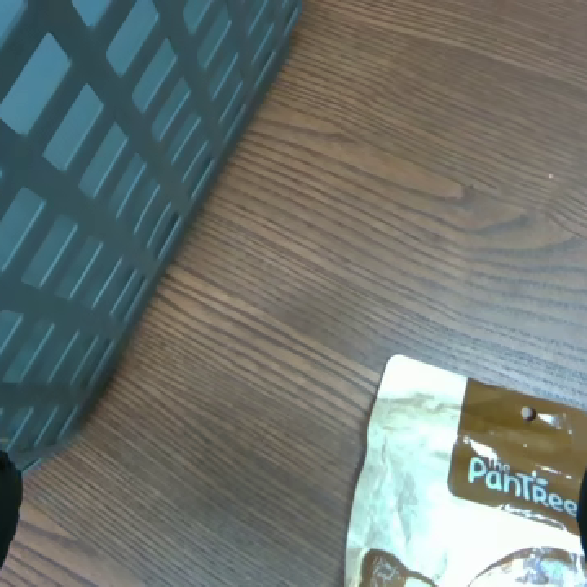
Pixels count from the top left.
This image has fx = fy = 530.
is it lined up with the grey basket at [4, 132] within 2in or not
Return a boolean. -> false
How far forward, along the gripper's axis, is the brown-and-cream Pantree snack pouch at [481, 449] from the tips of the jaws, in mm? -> about 134mm
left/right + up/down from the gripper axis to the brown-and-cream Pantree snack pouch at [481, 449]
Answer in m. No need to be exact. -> right: 0.10m, then down: 0.11m
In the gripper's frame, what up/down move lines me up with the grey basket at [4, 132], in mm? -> up: 50mm
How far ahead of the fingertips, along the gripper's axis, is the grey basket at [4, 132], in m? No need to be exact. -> about 0.07m
